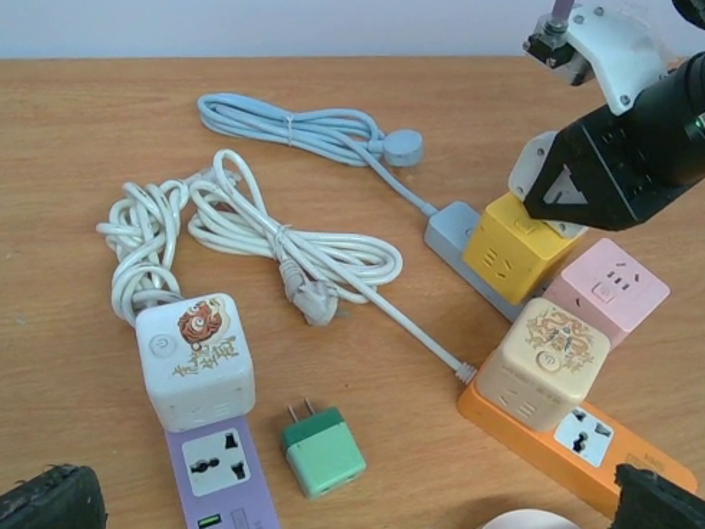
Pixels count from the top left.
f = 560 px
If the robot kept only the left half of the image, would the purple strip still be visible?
Yes.

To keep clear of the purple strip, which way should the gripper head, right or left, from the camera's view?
Right.

